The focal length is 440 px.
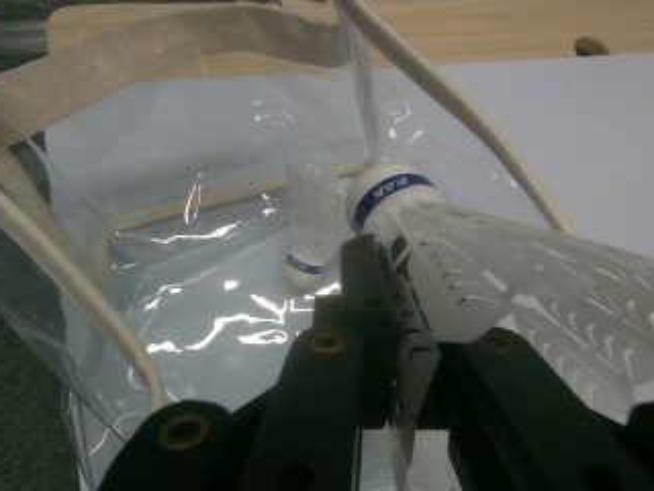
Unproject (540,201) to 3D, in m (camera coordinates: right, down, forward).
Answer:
(0.058, -0.012, 0.118)

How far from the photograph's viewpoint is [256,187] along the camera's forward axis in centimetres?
32.7

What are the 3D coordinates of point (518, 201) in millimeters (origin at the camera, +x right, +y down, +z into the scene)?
(165, -38, 377)

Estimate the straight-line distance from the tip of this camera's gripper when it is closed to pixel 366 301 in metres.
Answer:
0.029

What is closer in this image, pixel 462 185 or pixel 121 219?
pixel 121 219

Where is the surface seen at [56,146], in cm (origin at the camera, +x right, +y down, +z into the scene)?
(-18.7, -6.9, 30.9)

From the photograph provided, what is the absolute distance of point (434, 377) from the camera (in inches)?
2.94

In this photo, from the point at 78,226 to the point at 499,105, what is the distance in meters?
0.365

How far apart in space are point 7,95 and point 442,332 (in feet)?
0.648

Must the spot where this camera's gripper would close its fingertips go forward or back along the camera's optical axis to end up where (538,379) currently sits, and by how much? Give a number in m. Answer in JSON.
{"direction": "back", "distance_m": 0.049}

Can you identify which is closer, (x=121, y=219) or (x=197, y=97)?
(x=121, y=219)

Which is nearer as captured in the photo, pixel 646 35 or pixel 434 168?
pixel 434 168

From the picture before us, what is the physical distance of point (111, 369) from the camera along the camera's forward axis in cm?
27.1

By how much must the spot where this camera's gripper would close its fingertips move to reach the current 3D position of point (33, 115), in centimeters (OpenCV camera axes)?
(-13.8, -6.2, 7.8)

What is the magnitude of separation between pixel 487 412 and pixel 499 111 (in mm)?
401

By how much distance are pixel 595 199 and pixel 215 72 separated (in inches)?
13.81

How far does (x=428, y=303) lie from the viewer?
0.087 meters

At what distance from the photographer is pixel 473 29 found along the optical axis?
0.469 meters

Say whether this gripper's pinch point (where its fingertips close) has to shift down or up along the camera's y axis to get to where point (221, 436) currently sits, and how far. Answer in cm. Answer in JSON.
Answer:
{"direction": "down", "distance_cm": 1.8}

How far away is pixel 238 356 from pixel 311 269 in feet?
0.242

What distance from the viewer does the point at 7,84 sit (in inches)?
7.17

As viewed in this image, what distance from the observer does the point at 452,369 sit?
7.3 centimetres

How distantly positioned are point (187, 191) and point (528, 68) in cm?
35.1

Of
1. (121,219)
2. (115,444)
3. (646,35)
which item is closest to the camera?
(115,444)

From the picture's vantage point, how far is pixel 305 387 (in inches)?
2.48

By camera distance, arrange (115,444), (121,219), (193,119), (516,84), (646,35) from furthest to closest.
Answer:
(646,35) > (516,84) > (193,119) > (121,219) > (115,444)

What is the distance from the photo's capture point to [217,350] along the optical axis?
28.6cm
